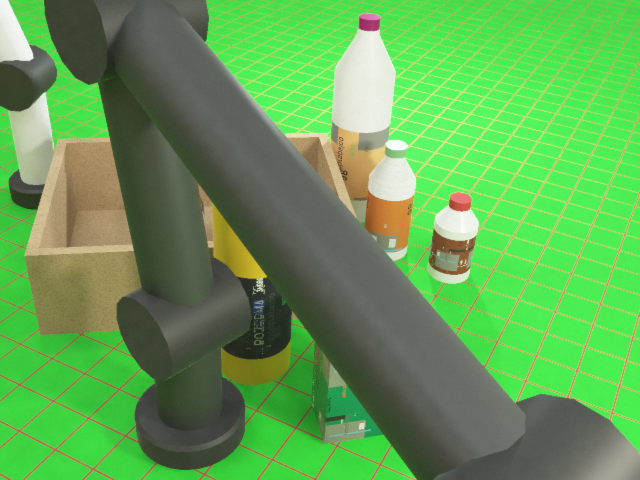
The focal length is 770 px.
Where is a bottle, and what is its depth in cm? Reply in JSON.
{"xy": [362, 109], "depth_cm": 109.5}
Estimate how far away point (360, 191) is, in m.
1.17
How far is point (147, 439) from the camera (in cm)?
78.1
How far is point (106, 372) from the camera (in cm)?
90.1
